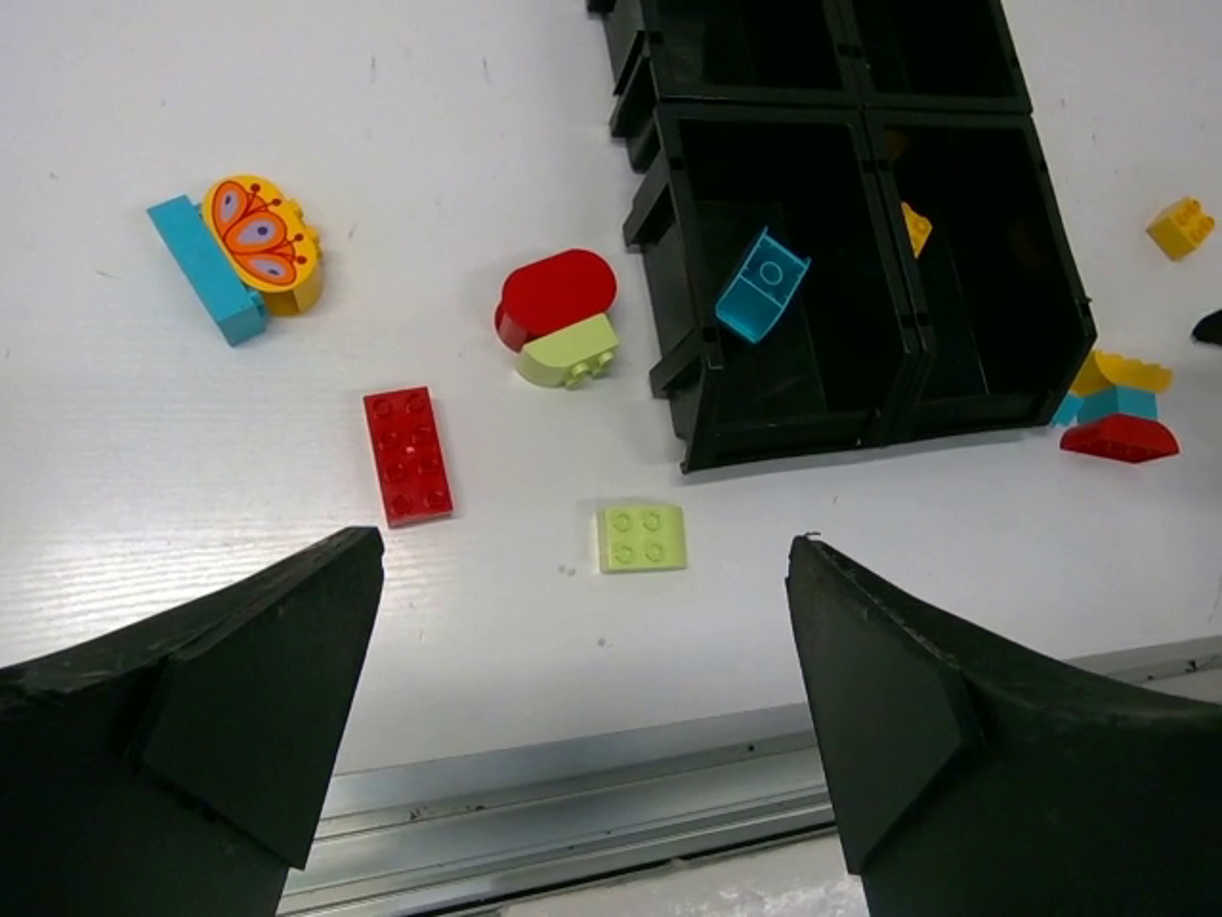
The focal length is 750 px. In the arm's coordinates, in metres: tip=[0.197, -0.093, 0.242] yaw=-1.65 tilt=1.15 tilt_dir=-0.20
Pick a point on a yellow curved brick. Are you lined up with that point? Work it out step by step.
Yellow curved brick: pixel (579, 352)
Spot straight below the gripper: (469, 612)
Gap right in the image ≈ 0.045 m
Gap up in the image ≈ 0.129 m
Image right, in the arm's axes = (cos(yaw), sin(yaw)) = (cos(-1.65), sin(-1.65)) = (-0.079, -0.997)
Image up, in the arm's axes = (-sin(yaw), cos(yaw)) = (0.997, -0.079)
Move = gap right × image right + gap up × image up = 0.045 × (-0.079, -0.997) + 0.129 × (0.997, -0.079) = (0.125, -0.055) m
New position = tip + move = (0.197, -0.093) + (0.125, -0.055) = (0.322, -0.148) m
Length of the move = √(0.125² + (-0.055)²) = 0.137 m
Lined up (within 0.02 m)? 0.137 ≥ 0.02, so no
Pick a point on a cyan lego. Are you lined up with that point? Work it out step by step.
Cyan lego: pixel (235, 306)
Spot straight below the gripper: (469, 612)
Gap right in the image ≈ -0.117 m
Gap up in the image ≈ 0.132 m
Image right, in the arm's axes = (cos(yaw), sin(yaw)) = (cos(-1.65), sin(-1.65)) = (-0.079, -0.997)
Image up, in the arm's axes = (-sin(yaw), cos(yaw)) = (0.997, -0.079)
Move = gap right × image right + gap up × image up = -0.117 × (-0.079, -0.997) + 0.132 × (0.997, -0.079) = (0.141, 0.106) m
New position = tip + move = (0.197, -0.093) + (0.141, 0.106) = (0.338, 0.013) m
Length of the move = √(0.141² + 0.106²) = 0.176 m
Lined up (within 0.02 m)? 0.176 ≥ 0.02, so no
